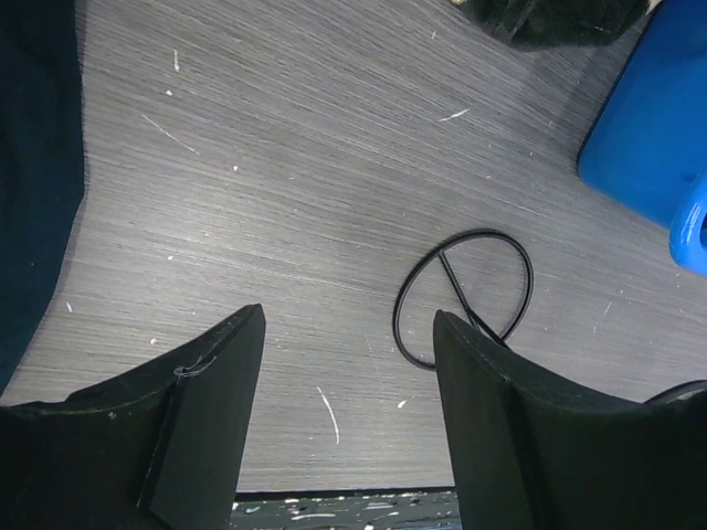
1. In this picture, how far from the camera is the point at [67, 345]?
A) 13.8 cm
B) 28.2 cm
B
2. Please determine whether the point at [231, 93] is closer to the camera than the point at [267, 404].
A) Yes
B) No
A
3. How far back from the lens is the point at [316, 419]?
A) 183.9 cm
B) 84.8 cm
C) 18.0 cm
D) 39.1 cm
D
4. Depth reading at the point at [380, 431]?
A) 42.9 cm
B) 103.1 cm
C) 66.5 cm
A
5. How far does the point at [169, 369] lie from the point of view of this shot?
A) 1.4 cm
B) 9.0 cm
C) 2.6 cm
D) 4.8 cm
B
